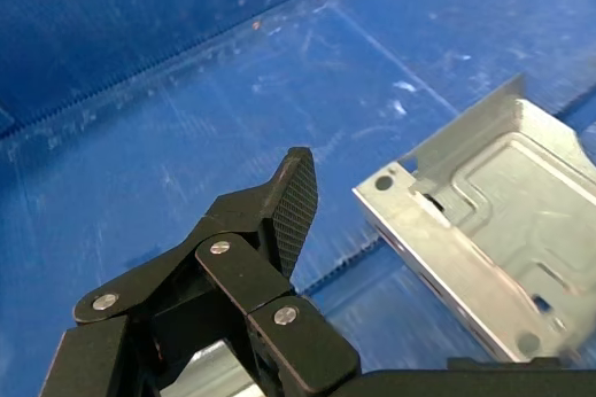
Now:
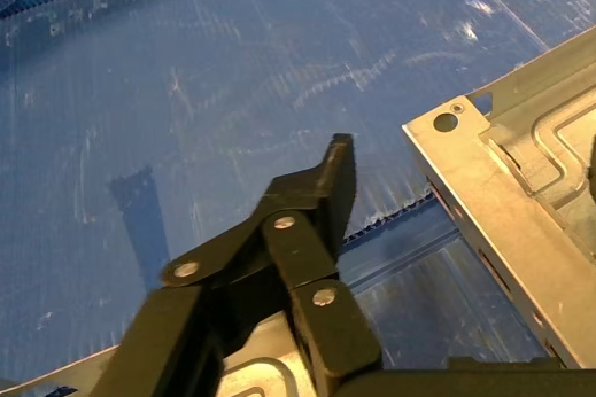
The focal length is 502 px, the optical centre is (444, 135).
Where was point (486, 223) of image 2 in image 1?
[419, 250]
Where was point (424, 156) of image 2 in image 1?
[371, 210]
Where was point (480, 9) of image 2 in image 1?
[406, 89]
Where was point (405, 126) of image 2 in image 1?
[355, 189]
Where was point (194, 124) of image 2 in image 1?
[188, 207]
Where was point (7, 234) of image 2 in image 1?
[44, 316]
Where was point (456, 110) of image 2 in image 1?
[391, 173]
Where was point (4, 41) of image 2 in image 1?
[7, 158]
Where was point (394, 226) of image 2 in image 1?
[356, 264]
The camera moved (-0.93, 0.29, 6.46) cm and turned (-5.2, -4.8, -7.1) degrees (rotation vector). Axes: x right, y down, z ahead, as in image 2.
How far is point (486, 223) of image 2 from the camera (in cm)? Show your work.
Match in image 1: (419, 250)
Lens distortion: small
With the camera's turn undone = (419, 250) rotated by (5.2, 4.8, 7.1) degrees = (450, 202)
Disparity in x = 450 - 486 = -36 px
Pixels from centre = 450 - 444 = 6 px
Depth = (focal length · move right - pixels from centre · move ahead) / disparity = (502 · (-0.93) - 6 · 6.46) / (-36) = (-466.86 - 38.76) / (-36) = -505.62 / (-36) = 14.0 cm
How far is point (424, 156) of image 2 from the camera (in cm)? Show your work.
Match in image 1: (371, 210)
Lens distortion: small
With the camera's turn undone = (371, 210) rotated by (5.2, 4.8, 7.1) degrees = (408, 157)
Disparity in x = 408 - 424 = -16 px
Pixels from centre = 408 - 444 = -36 px
Depth = (focal length · move right - pixels from centre · move ahead) / disparity = (502 · (-0.93) - (-36) · 6.46) / (-16) = (-466.86 - (-232.56)) / (-16) = -234.3 / (-16) = 14.6 cm
